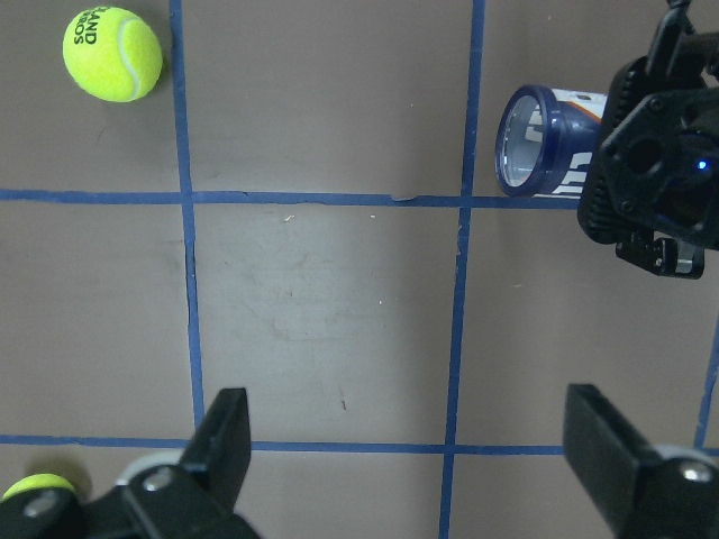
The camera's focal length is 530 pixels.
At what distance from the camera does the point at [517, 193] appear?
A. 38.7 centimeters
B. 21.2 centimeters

A. 38.7 centimeters

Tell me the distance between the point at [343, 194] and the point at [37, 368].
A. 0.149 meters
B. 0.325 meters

B. 0.325 meters

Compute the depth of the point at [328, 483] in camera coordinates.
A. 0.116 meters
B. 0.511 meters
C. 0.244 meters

B. 0.511 meters

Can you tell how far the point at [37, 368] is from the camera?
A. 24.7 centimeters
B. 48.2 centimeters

B. 48.2 centimeters

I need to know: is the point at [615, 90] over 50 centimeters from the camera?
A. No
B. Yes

A. No

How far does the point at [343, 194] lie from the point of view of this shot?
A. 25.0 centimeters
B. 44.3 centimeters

B. 44.3 centimeters

